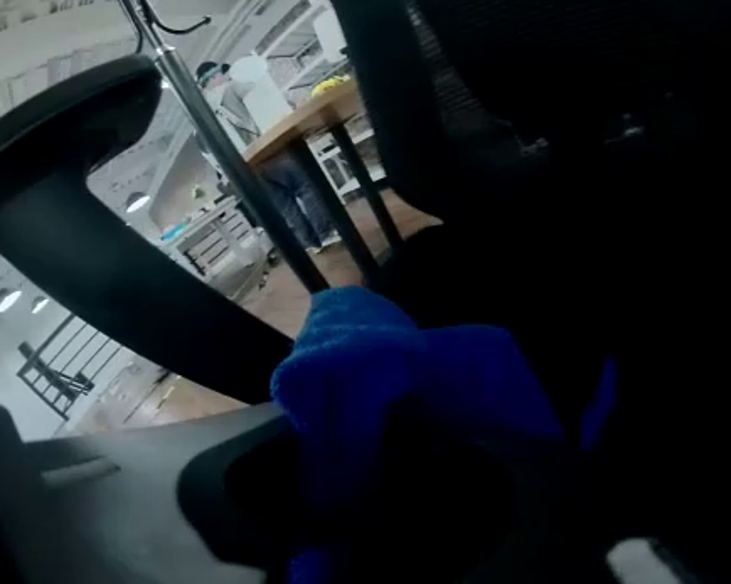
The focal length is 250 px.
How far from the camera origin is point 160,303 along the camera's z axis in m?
0.121

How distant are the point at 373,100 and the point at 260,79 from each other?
807 millimetres

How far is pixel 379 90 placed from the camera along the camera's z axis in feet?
0.482

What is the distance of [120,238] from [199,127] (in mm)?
398

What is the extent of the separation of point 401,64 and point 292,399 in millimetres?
198

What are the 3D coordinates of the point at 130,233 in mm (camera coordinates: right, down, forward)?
(-130, -30, 106)

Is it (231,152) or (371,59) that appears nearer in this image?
(371,59)

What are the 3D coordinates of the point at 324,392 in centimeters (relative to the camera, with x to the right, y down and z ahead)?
(-1.3, 3.4, 8.2)

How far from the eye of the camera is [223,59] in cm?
204.6

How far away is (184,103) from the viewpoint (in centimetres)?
31.8

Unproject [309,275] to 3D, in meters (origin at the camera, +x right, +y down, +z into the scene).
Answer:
(-0.123, -0.036, 0.546)

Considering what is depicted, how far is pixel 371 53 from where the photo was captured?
0.128 meters

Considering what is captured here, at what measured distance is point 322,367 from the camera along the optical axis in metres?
0.081

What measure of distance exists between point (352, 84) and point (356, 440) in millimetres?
537

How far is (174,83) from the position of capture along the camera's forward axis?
0.960 ft

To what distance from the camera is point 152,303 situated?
0.118 m

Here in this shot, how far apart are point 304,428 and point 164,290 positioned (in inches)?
4.45

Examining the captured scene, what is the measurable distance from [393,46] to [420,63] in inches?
0.83

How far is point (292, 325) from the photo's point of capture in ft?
4.351
